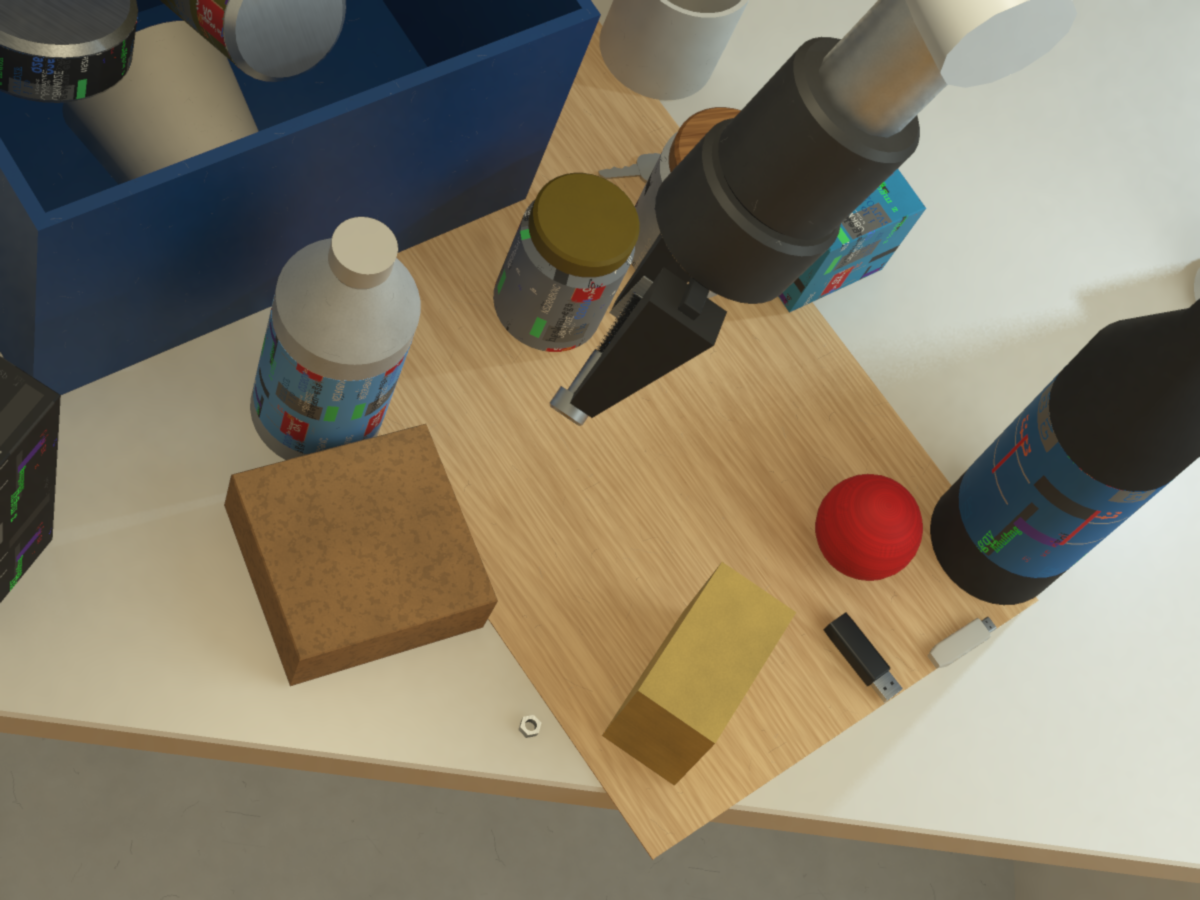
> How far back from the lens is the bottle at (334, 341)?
The depth is 38.1 inches.
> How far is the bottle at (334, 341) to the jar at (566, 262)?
I'd say 5.7 inches.
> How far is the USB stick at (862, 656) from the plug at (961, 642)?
Approximately 2.4 inches.
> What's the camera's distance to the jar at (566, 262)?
Around 41.6 inches.
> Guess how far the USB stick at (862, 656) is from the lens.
Close to 43.1 inches.
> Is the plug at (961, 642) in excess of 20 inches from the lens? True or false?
true
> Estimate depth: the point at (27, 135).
It's about 43.8 inches away.
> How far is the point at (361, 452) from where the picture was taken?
It's 41.0 inches away.
